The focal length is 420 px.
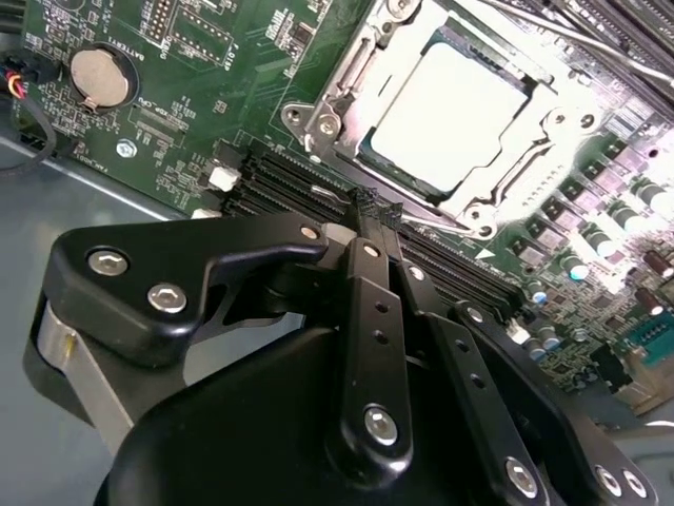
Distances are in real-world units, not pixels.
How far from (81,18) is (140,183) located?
0.203 feet

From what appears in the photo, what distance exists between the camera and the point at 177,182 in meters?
0.175

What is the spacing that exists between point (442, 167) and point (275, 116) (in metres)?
0.066

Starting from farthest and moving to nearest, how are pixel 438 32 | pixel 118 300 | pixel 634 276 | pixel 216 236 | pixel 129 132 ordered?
pixel 634 276 > pixel 129 132 > pixel 438 32 > pixel 216 236 > pixel 118 300

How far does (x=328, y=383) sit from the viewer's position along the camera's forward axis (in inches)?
2.96

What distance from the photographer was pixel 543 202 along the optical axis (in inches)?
6.81

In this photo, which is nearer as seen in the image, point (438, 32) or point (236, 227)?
point (236, 227)

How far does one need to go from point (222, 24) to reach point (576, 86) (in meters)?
0.125

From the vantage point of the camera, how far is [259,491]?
2.12 inches

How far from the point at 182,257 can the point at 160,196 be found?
10.8 centimetres

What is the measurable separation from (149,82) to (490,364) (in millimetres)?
149

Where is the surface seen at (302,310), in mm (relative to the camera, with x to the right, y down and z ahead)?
(-9, 16, 113)

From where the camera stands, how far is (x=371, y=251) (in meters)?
0.121

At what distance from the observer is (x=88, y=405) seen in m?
0.070

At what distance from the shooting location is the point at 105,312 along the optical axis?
0.067m

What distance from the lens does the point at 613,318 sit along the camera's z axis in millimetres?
204

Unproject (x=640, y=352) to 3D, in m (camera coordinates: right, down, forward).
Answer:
(0.155, 0.051, 0.209)

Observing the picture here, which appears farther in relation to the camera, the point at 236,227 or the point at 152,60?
the point at 152,60

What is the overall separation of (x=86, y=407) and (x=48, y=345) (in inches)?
0.56

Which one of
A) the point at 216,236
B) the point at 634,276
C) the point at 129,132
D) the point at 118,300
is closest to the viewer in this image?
the point at 118,300

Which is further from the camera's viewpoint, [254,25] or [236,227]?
[254,25]

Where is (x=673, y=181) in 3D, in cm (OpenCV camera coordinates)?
(13.6, -2.8, 16.6)

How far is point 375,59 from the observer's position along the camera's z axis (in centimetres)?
14.0
